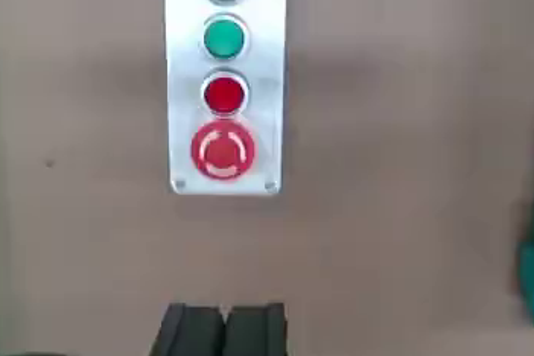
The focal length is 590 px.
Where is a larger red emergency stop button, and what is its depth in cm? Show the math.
Pixel: (222, 145)
Edges: (192, 150), (254, 150)
Span in the image = 254 − 192 = 62 px
Actual span ≈ 3.7 cm
Distance = focal length × actual span / span in the image = 590 × 3.7 / 62 = 35.2 cm
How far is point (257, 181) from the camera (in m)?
0.377
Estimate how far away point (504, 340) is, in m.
0.497
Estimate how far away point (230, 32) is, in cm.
33.8
